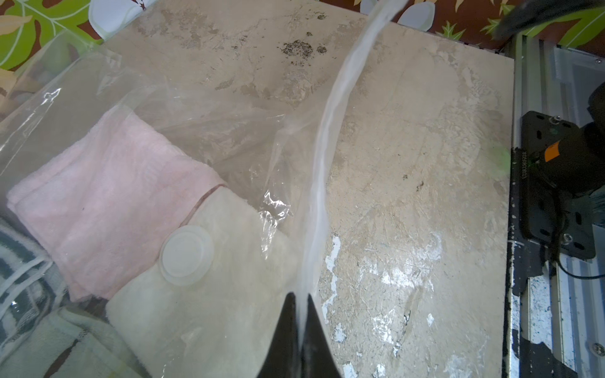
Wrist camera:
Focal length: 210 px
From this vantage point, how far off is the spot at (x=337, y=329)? roughly 21.6 cm
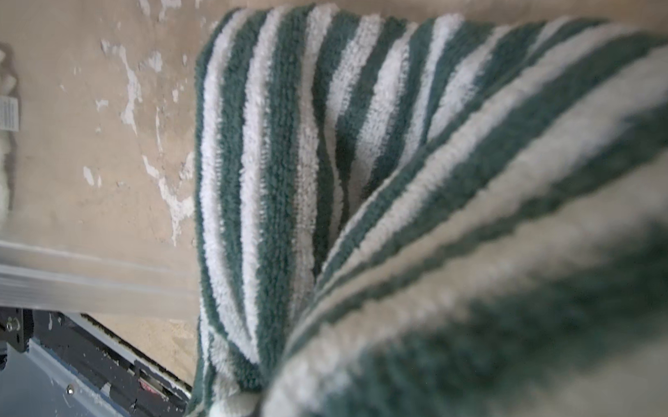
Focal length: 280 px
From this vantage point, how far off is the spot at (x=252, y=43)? roughly 9.0 cm
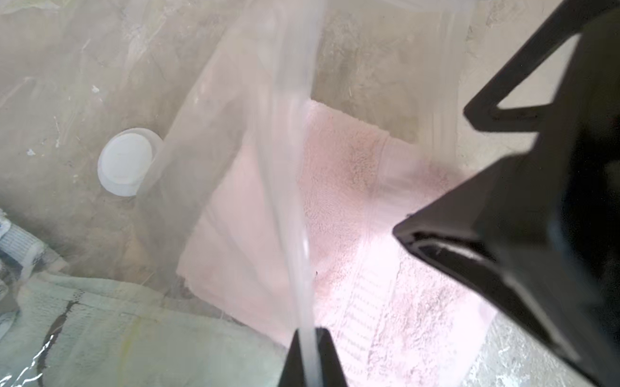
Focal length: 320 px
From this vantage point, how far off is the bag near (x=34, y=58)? roughly 30.0 cm
